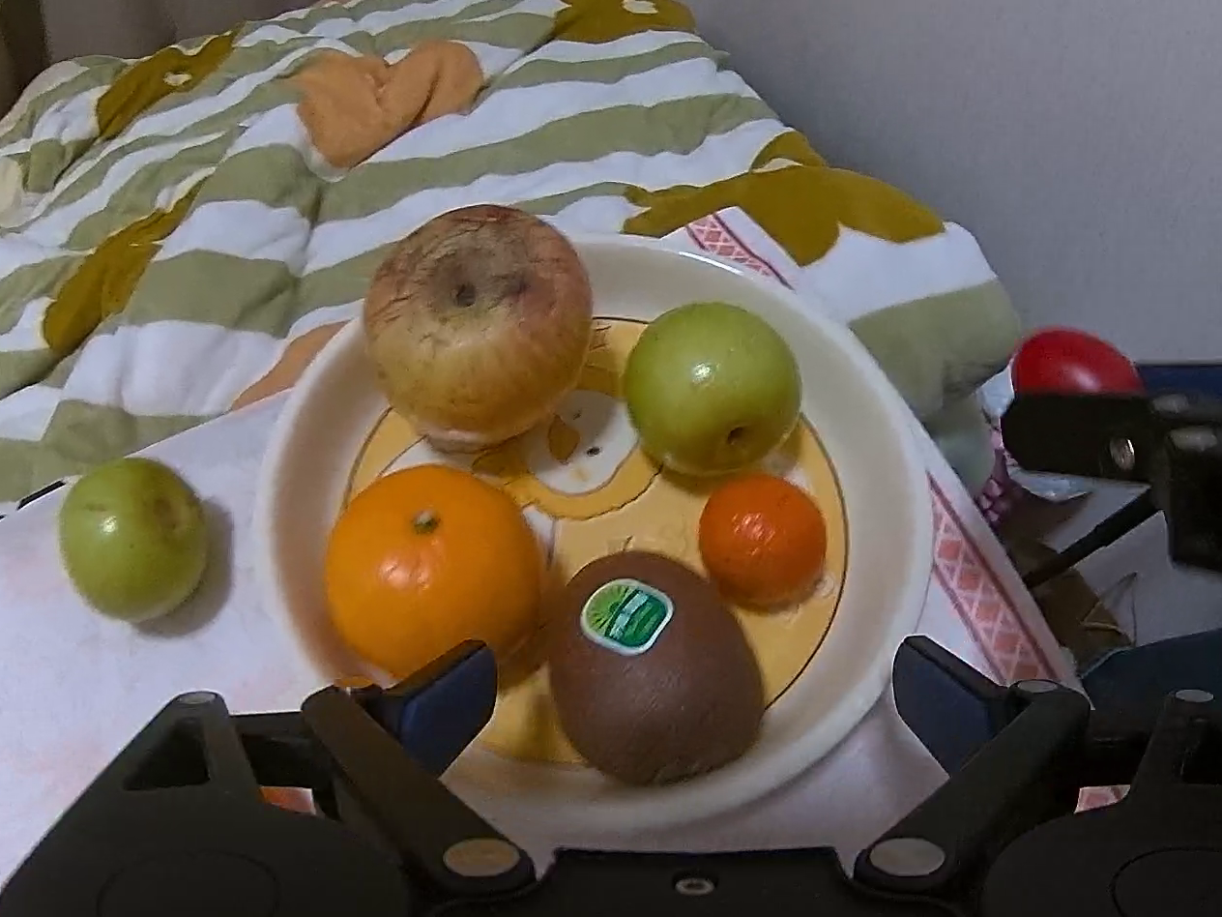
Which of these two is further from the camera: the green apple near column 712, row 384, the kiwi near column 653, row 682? green apple
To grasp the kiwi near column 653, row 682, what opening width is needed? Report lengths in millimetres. 49
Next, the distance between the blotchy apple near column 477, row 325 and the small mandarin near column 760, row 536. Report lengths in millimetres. 96
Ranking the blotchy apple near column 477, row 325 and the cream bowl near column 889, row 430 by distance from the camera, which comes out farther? cream bowl
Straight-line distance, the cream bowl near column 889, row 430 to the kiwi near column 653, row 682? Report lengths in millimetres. 114
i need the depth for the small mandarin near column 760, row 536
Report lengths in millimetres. 196
